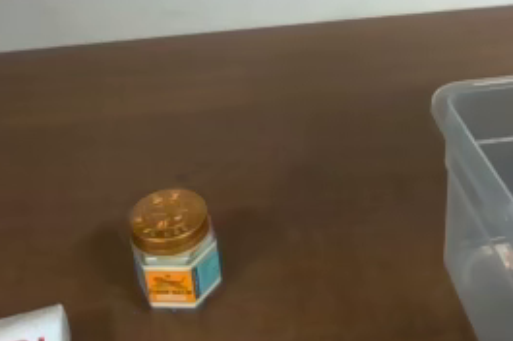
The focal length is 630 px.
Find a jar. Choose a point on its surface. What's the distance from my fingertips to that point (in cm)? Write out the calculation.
Where the fingertips would meet: pixel (253, 328), depth ≈ 9.5 cm
Jar: pixel (169, 217), depth ≈ 29.9 cm
Ahead = object depth − fingertip depth = 29.9 − 9.5 = 20.4 cm
Right of the fingertips ≈ -4.2 cm
Down from the fingertips ≈ 1.9 cm
Distance = √(ahead² + right² + down²) = √(20.4² + (-4.2)² + 1.9²) = 20.9 cm
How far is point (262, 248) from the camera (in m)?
0.352
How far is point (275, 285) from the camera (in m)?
0.328
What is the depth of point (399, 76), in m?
0.516
